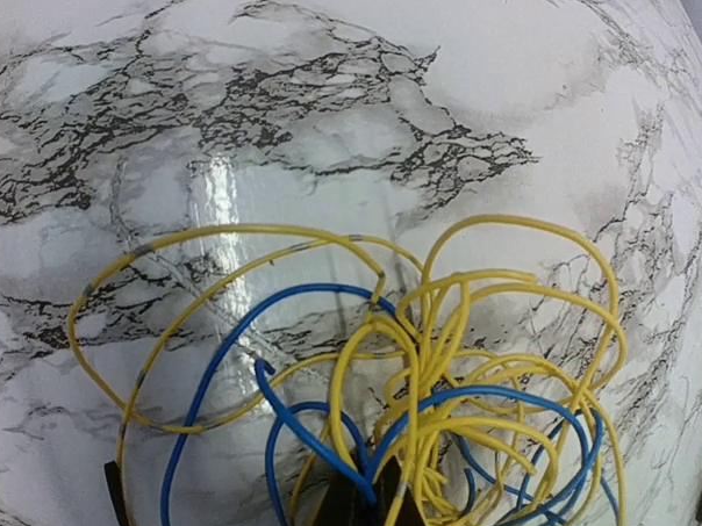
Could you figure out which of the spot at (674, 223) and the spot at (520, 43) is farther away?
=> spot at (674, 223)
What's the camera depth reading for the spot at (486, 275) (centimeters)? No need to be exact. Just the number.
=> 11
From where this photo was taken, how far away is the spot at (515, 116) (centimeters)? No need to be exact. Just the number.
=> 14
